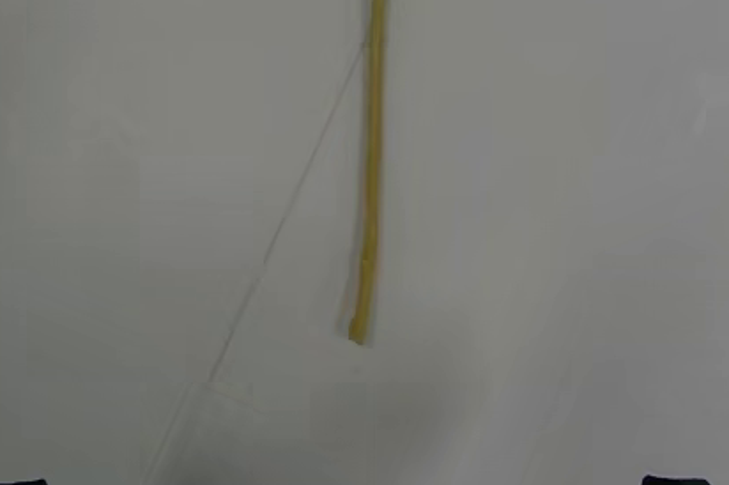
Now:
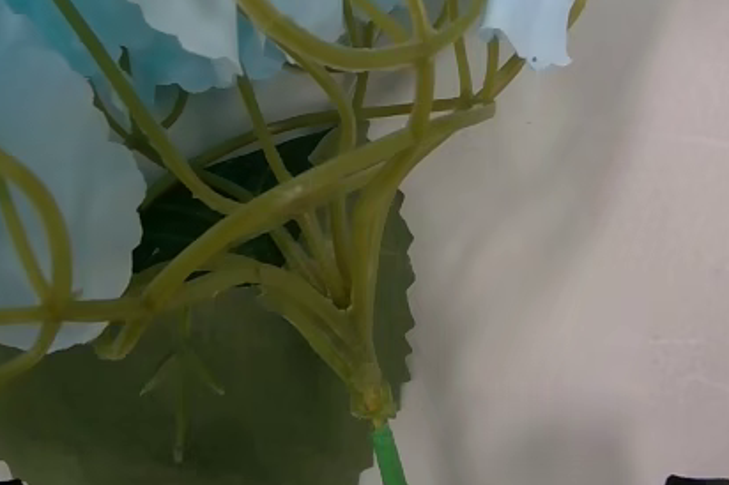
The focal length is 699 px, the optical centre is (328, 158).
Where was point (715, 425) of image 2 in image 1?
[626, 386]
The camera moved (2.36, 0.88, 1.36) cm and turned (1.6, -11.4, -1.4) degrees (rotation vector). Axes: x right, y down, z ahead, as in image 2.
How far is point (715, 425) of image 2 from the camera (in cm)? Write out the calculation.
In image 1: (626, 386)
Lens distortion: small
Corrected for the turn = (626, 386) rotated by (-1.6, 11.4, 1.4) degrees = (806, 446)
Parallax in x = 806 - 715 = 91 px
Pixels from centre = 806 - 328 = 478 px
Depth = (focal length × move right - pixels from centre × move ahead) / parallax = (699 × 2.36 - 478 × 1.36) / 91 = (1649.64 - 650.08) / 91 = 999.56 / 91 = 11.0 cm
